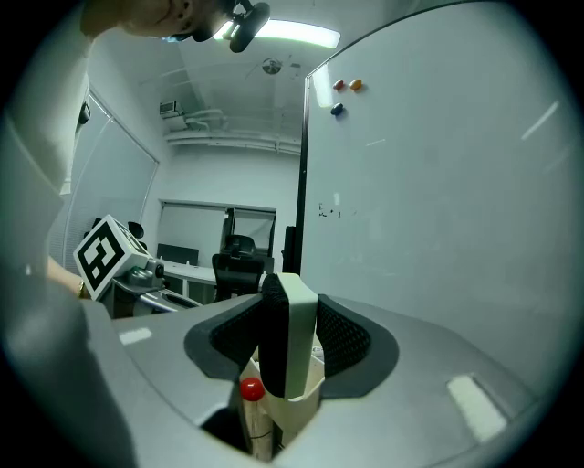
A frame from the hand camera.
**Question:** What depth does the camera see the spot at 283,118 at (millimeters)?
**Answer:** 2074 millimeters.

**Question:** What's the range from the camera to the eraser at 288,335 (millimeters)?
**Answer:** 85 millimeters.

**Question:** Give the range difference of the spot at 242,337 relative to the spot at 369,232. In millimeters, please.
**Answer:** -86 millimeters.

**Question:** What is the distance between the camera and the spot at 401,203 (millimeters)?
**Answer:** 130 millimeters.

